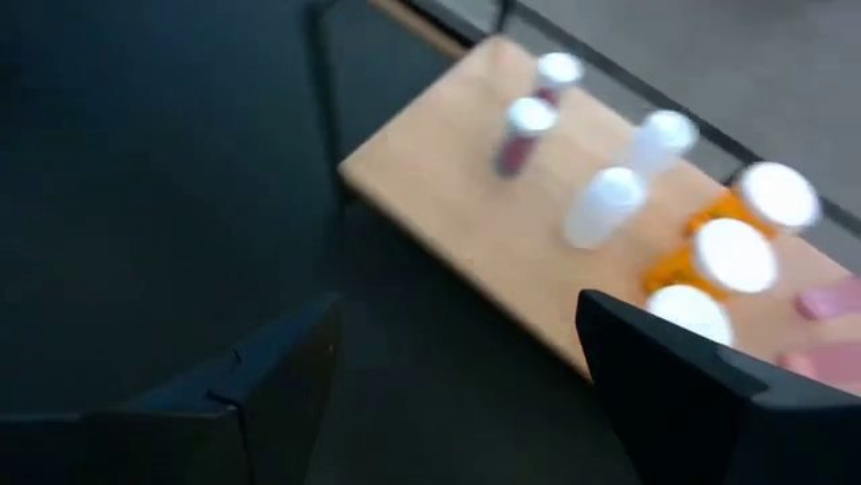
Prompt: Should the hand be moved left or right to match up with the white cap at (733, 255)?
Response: right

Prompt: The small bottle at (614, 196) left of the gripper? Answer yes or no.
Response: No.

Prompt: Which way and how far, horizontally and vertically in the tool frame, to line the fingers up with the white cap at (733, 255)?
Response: Right 16.1 cm / down 3.7 cm.

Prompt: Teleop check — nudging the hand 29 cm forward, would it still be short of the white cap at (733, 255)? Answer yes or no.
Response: No.

